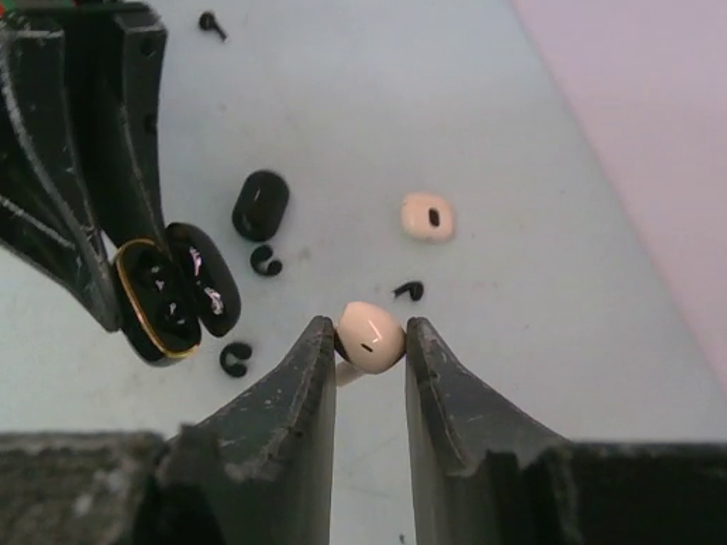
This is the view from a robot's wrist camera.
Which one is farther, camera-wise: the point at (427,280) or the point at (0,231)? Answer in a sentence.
Seen from the camera, of the point at (427,280) and the point at (0,231) the further one is the point at (427,280).
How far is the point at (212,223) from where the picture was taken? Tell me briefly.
The point at (212,223) sits 48.8 cm from the camera.
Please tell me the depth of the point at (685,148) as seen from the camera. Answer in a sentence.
As far as I can tell, the point at (685,148) is 66.4 cm from the camera.
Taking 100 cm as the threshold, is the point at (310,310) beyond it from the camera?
nope
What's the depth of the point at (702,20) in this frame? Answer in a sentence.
Measured from the camera, the point at (702,20) is 61.7 cm away.
